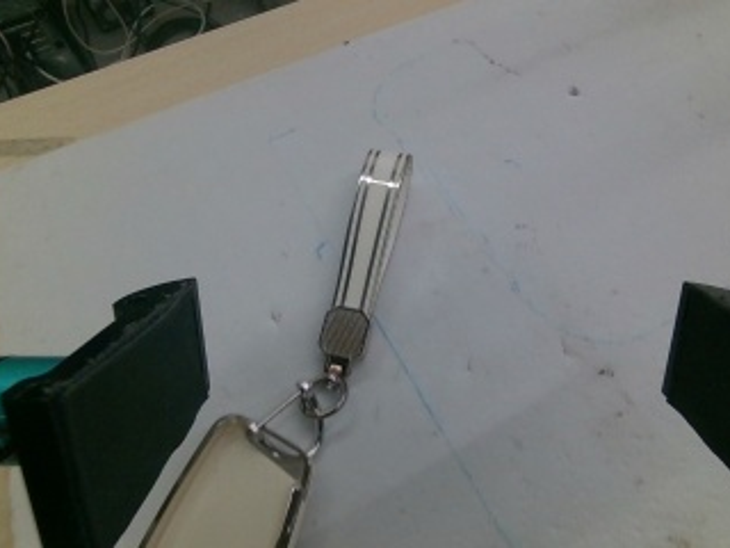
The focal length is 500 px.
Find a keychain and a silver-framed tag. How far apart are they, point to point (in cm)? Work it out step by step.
Keychain: pixel (359, 268), depth ≈ 18.0 cm
Silver-framed tag: pixel (233, 489), depth ≈ 14.4 cm
Difference across the image ≈ 7.4 cm
Depth difference = 18.0 - 14.4 = 3.6 cm
Total distance = √(difference across the image² + depth difference²) = √(7.4² + 3.6²) = 8.2 cm
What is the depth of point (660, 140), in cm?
22.4
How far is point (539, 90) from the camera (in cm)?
24.4
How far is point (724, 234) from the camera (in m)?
0.197
